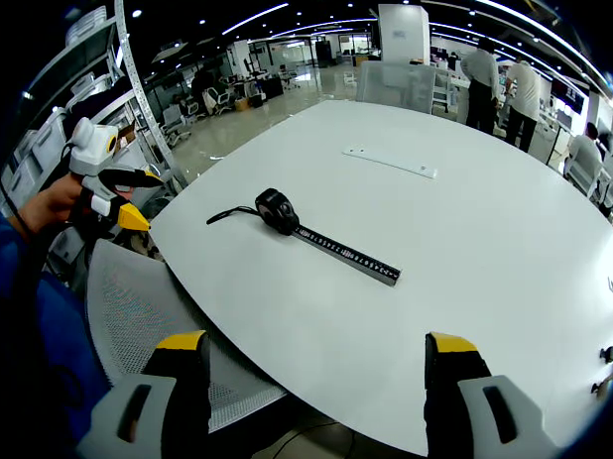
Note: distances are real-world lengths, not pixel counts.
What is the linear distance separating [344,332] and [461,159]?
64.9 centimetres

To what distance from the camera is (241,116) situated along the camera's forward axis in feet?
13.223

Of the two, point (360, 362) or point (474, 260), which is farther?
point (474, 260)

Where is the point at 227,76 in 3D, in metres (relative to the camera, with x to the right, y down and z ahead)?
(-2.266, -4.386, 4.545)

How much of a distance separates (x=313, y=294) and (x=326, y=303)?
0.090 ft

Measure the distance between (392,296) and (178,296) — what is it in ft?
1.424

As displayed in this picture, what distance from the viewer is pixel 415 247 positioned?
0.362 m

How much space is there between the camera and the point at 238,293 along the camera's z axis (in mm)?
365

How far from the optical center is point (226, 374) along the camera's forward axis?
25.3cm

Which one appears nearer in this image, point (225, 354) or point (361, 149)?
point (225, 354)

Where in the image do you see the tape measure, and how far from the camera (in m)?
(280,209), 0.401 m

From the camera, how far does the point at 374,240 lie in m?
0.390

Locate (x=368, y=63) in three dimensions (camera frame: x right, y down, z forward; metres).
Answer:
(0.350, -0.967, 0.903)

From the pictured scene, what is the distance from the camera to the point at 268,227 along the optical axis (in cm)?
46.3

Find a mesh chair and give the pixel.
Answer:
(149, 311)

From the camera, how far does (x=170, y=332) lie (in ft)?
0.873

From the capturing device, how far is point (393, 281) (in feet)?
1.032

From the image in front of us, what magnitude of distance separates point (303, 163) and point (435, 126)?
2.052ft
